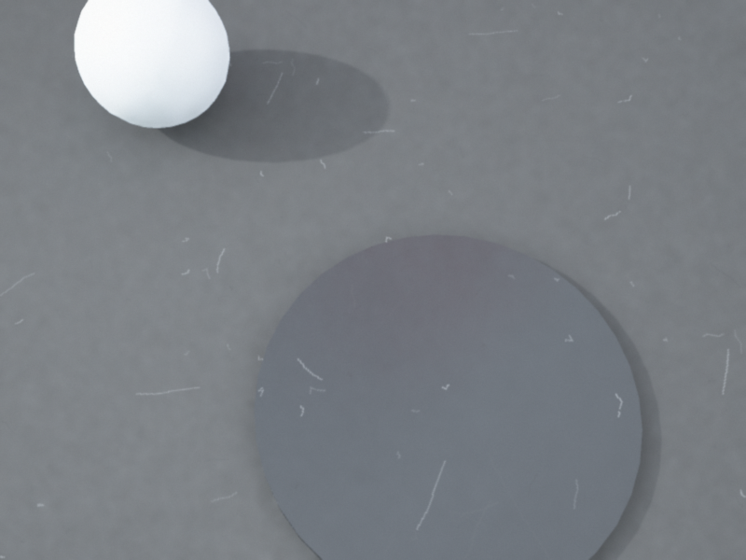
Prompt: Find the distance between the ball at (152,58) and the camera. Use meters. Roughly is fine.
Response: 0.21 m

Prompt: distance from camera to the spot at (645,103)? Use meters. Roughly is fine.
Response: 0.26 m

Prompt: Quick one: the spot at (219,107) nearer the lens than the spot at (125,38)?
Response: no

Prompt: distance from camera to the spot at (149,539)? Use meters. Roughly is fine.
Response: 0.19 m

Prompt: What distance is the spot at (644,482) from the camera at? Use meters. Roughly is fine.
Response: 0.20 m

Prompt: Tell me how far into the scene the spot at (438,287) sits, measured from the camera. Use meters. Roughly is fine.
Response: 0.22 m

Prompt: i need the depth for the spot at (352,464)
Use meters. Roughly is fine.
Response: 0.20 m

